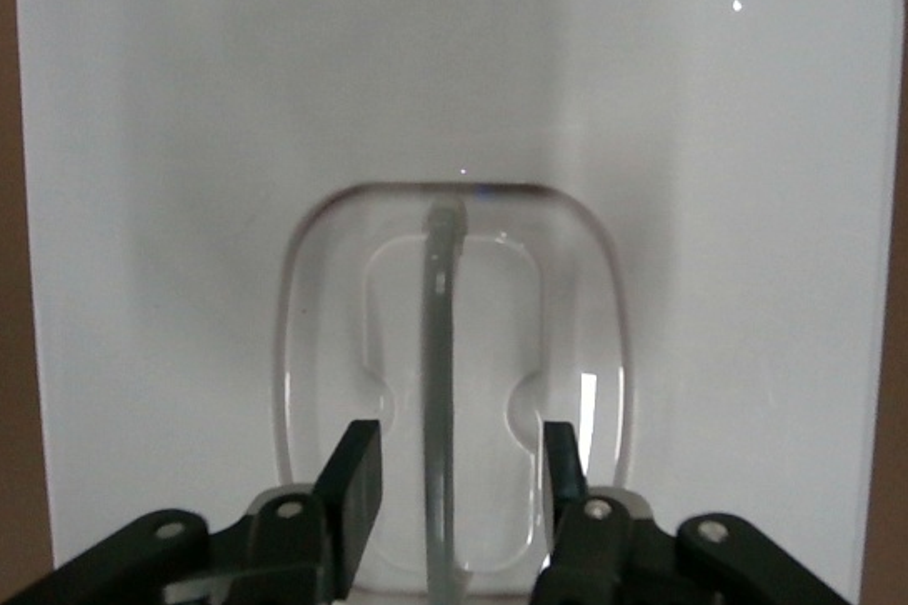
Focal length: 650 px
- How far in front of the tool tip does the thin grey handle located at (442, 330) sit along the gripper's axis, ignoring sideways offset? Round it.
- ~3 centimetres
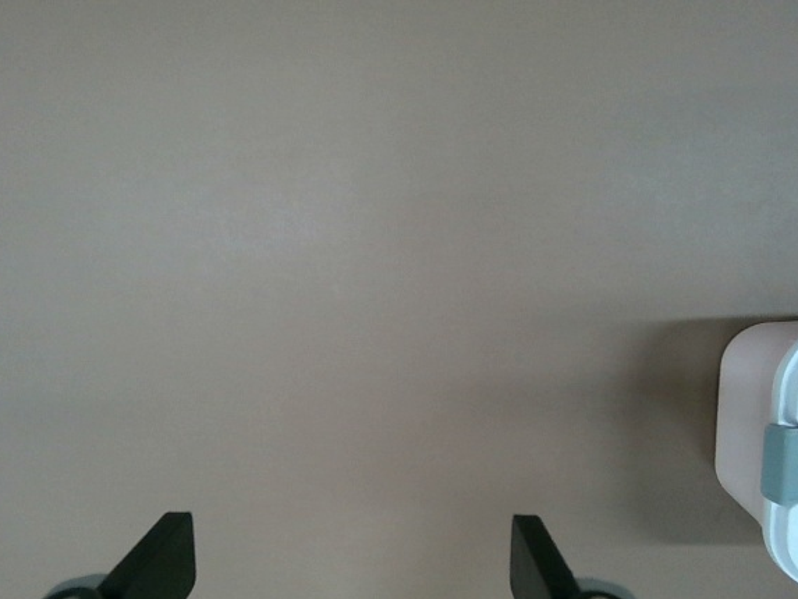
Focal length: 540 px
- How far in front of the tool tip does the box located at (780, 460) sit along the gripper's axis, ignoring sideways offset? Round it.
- ~26 centimetres
